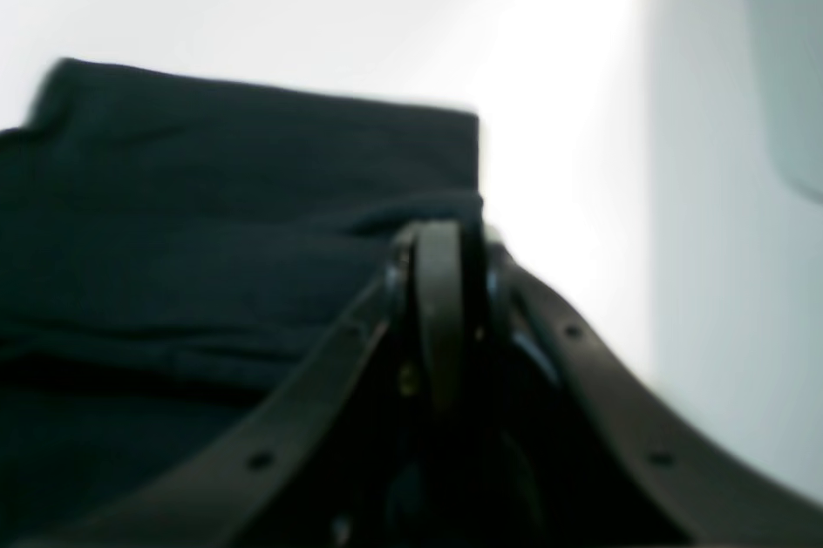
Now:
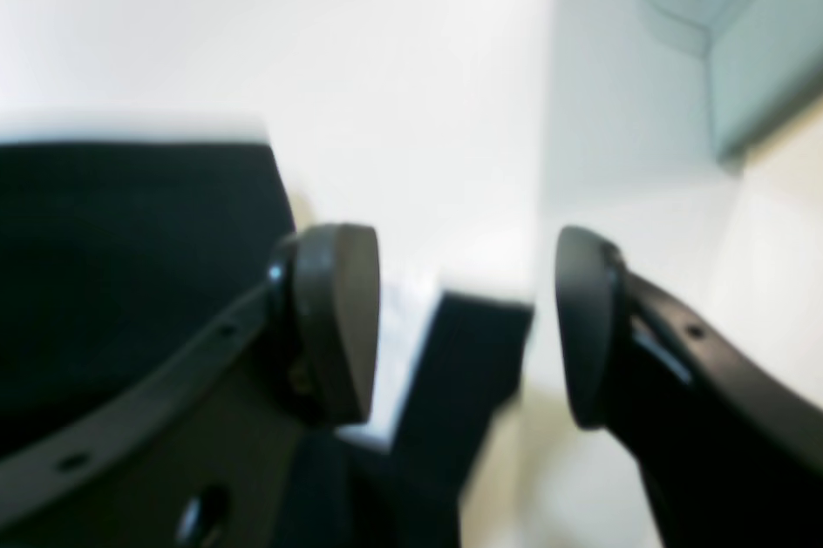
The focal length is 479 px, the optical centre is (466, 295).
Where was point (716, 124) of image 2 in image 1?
out of view
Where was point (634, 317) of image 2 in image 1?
on the gripper
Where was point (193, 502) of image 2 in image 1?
on the gripper
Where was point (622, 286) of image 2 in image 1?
on the gripper
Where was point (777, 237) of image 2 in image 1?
out of view
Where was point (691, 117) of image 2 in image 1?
out of view
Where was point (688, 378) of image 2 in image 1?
on the gripper
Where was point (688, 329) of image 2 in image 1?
on the gripper
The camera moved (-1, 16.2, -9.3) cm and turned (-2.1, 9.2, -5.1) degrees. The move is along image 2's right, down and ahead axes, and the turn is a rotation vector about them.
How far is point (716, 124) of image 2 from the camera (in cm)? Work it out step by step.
In image 1: out of view, so can't triangulate
Estimated depth ~ 33.5 cm
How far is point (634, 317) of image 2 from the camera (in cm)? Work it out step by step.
In image 1: it moves with the camera, so can't triangulate
Estimated depth ~ 8.5 cm
